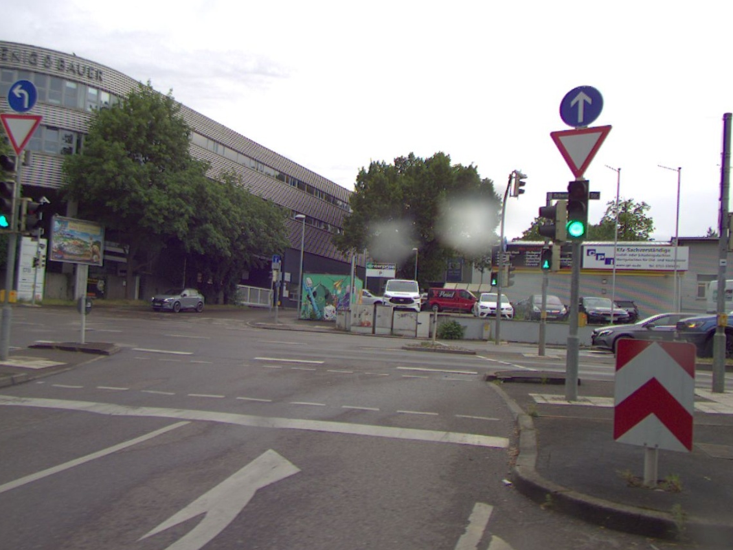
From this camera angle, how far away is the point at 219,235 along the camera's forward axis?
4499 centimetres

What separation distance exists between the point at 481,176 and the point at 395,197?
11.5 meters

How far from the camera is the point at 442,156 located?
75.2 m

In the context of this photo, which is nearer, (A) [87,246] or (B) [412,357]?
(B) [412,357]

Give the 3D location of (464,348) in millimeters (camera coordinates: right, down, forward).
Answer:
(2477, 1820, 17036)

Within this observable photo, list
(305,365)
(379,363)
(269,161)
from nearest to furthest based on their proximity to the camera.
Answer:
(305,365) → (379,363) → (269,161)

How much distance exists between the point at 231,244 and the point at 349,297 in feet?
82.9

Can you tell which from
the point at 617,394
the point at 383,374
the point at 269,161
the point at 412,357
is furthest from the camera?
the point at 269,161

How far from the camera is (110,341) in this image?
13.5 metres

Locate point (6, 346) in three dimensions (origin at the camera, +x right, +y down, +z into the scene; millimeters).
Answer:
(-7294, 1401, 12068)

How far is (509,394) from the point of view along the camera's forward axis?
31.2 feet

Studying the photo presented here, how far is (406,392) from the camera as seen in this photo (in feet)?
30.1

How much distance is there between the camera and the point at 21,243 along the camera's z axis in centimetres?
3854

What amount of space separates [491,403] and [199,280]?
49.1 meters

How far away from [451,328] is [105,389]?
81.3 ft

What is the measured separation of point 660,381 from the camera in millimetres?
4947

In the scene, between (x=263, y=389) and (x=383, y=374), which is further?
(x=383, y=374)

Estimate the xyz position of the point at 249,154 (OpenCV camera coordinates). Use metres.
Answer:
(-12.16, -12.05, 65.42)

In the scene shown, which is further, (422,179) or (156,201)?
(422,179)

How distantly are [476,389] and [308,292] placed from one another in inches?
1142

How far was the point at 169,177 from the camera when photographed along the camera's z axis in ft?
138

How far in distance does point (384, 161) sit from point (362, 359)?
62.1 metres

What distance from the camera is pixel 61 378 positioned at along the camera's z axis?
8.73 metres
